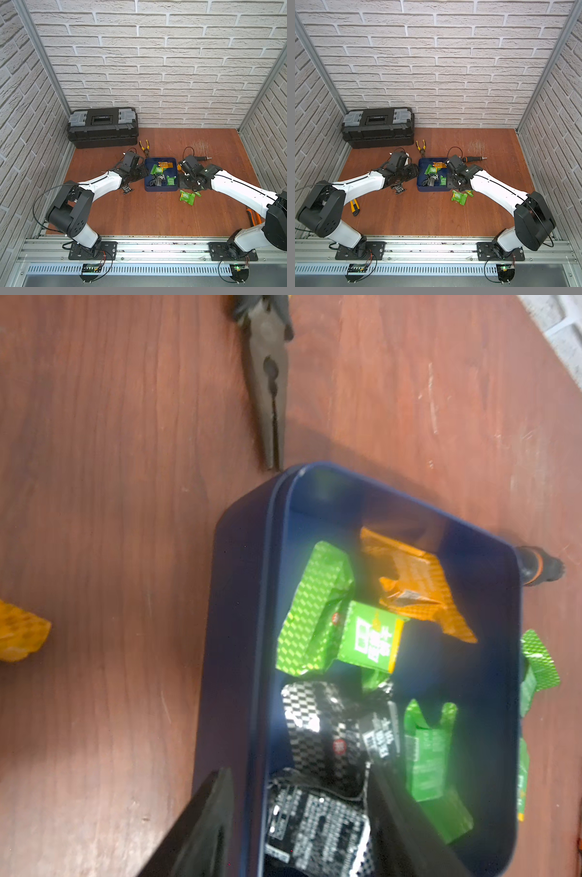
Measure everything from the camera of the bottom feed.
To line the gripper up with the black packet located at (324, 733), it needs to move 0.010 meters right.
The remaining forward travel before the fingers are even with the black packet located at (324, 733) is 0.057 meters.
